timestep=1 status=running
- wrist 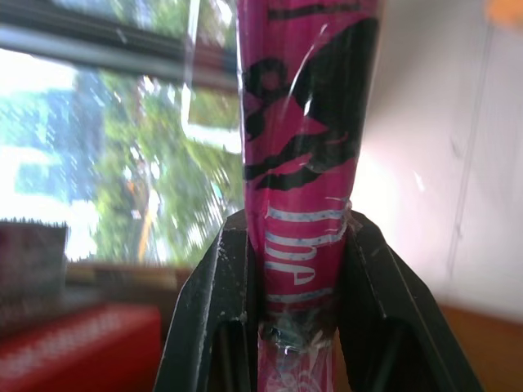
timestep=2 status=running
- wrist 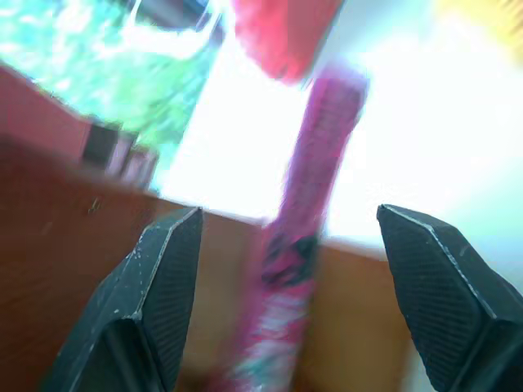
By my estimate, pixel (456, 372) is 6.5 centimetres from the camera.
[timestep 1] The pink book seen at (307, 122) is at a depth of 5.6 centimetres.
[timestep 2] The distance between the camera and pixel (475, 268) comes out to 6.5 centimetres.
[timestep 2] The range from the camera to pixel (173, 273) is 7.2 centimetres.
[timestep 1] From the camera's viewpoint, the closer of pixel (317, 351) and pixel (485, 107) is pixel (317, 351).
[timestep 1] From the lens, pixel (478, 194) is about 26.7 centimetres away.
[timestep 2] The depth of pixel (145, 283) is 6.2 centimetres.
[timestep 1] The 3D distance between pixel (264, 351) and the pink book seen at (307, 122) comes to 5.5 centimetres.
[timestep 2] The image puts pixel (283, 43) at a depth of 38.9 centimetres.
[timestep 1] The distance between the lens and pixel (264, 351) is 7.7 centimetres.
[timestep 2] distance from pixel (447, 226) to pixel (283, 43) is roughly 37.0 centimetres
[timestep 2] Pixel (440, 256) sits 7.0 centimetres from the camera.
